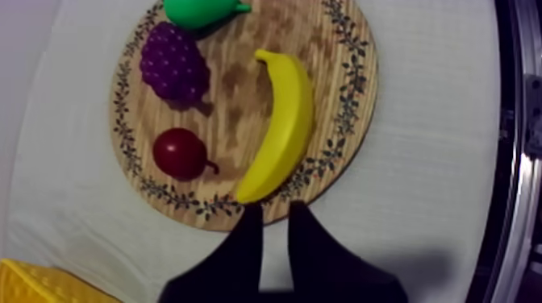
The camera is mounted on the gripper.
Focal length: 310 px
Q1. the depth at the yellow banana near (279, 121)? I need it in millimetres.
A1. 274

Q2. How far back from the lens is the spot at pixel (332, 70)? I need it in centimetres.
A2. 30.0

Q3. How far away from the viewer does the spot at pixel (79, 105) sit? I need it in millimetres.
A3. 418

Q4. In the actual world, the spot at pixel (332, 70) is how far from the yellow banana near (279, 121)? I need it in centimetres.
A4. 8.1

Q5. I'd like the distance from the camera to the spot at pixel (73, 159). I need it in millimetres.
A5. 404

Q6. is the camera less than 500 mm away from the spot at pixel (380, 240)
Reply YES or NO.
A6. YES.

